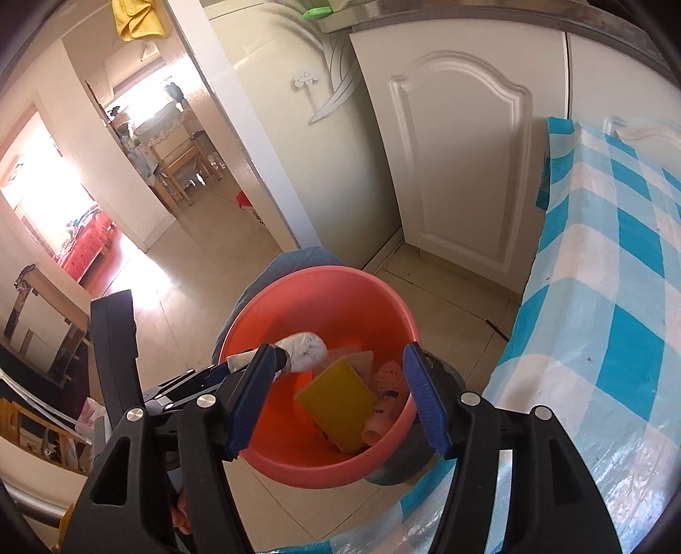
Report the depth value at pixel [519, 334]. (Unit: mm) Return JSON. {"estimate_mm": 138}
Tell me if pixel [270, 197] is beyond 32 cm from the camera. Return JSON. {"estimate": true}
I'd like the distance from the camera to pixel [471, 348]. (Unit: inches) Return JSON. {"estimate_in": 25.4}
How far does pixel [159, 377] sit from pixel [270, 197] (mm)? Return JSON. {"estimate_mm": 1054}
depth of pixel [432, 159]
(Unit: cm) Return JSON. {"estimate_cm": 49.2}
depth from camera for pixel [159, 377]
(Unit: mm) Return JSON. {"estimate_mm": 958}
